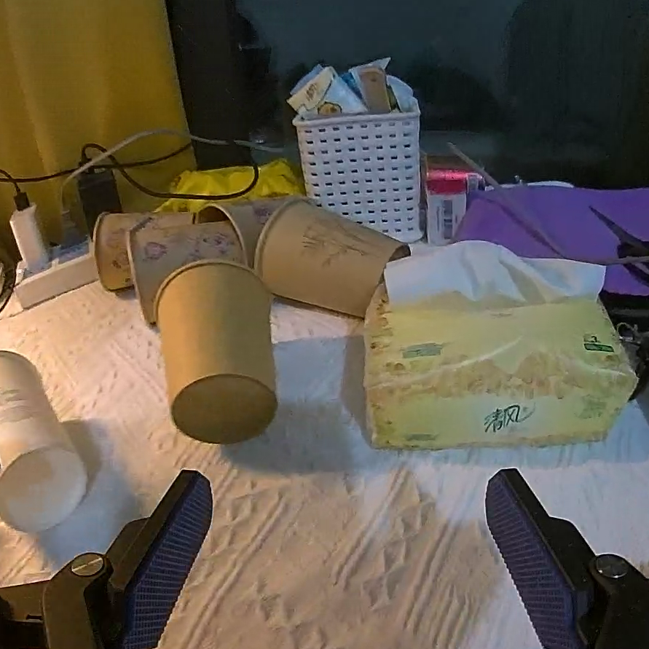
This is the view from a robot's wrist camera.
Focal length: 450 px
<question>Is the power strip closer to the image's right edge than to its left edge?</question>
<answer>No</answer>
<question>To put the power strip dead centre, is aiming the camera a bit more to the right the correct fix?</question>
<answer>No</answer>
